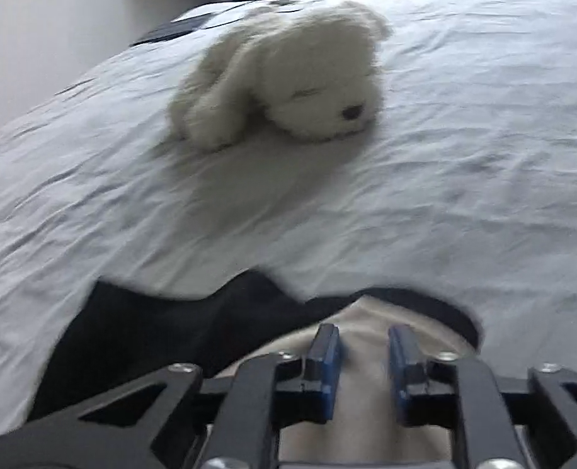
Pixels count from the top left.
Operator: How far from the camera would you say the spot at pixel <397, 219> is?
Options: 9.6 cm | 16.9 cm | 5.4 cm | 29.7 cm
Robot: 29.7 cm
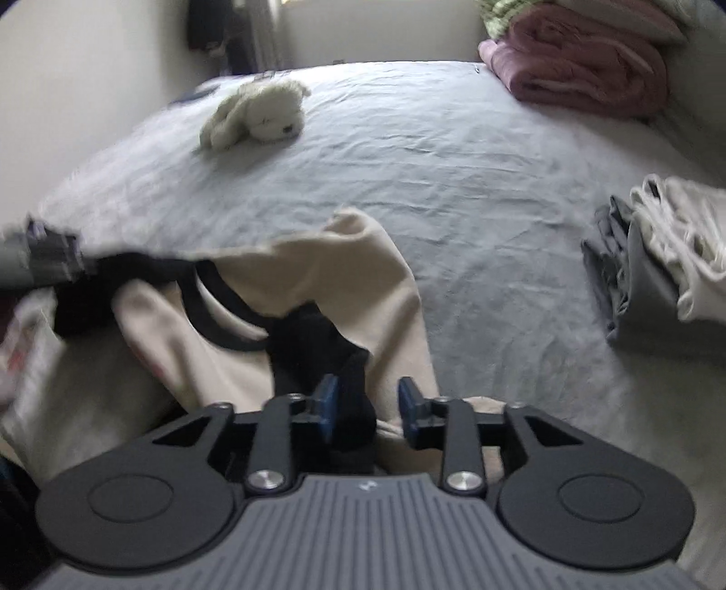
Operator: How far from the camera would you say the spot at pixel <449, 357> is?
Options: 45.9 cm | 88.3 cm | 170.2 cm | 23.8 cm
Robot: 23.8 cm
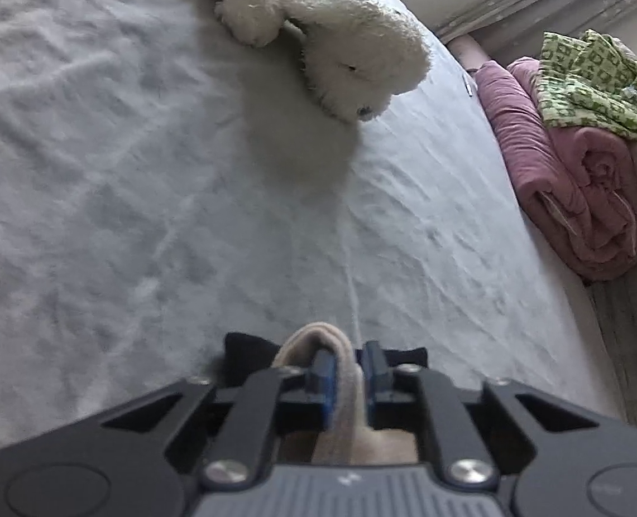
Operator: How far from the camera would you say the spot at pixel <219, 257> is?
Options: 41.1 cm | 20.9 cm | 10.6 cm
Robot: 20.9 cm
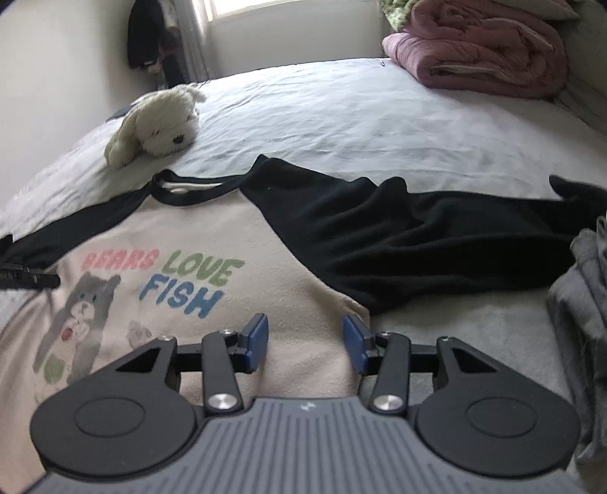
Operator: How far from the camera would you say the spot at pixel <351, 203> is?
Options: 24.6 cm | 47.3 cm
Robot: 24.6 cm
